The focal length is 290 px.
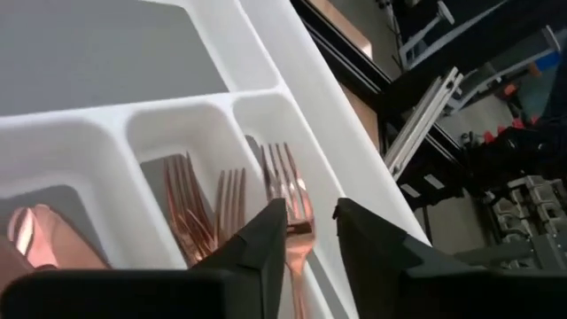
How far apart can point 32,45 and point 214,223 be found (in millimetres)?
133

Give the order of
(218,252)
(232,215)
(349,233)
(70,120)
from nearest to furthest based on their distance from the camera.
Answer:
(218,252), (349,233), (70,120), (232,215)

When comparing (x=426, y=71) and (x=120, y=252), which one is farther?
(x=426, y=71)

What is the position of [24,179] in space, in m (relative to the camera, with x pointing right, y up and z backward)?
(-0.106, -0.007, -0.115)

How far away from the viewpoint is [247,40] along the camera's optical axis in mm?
227

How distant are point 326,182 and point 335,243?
1.75 inches

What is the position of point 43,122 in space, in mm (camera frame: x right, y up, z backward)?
(-88, 14, -103)

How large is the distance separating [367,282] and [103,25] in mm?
209

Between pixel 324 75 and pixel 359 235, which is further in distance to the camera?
pixel 324 75

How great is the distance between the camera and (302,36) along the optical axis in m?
0.255

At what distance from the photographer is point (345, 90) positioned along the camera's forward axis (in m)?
0.361

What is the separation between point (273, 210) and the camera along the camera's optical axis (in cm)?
9.0

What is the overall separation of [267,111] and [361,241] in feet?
0.470

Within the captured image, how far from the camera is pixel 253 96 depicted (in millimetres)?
188

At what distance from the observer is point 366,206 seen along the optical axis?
23.9 centimetres

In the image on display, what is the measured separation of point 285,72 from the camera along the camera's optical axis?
24.7 centimetres

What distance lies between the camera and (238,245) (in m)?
0.067

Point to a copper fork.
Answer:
(285,181)
